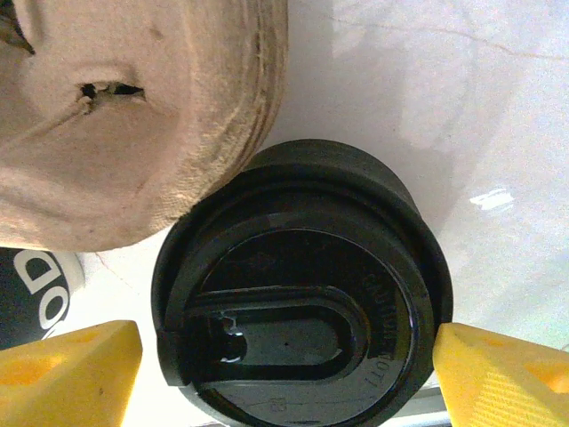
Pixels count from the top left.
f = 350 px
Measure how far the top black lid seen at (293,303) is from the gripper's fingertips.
The fingertips are 0.5 inches from the top black lid seen at (293,303).
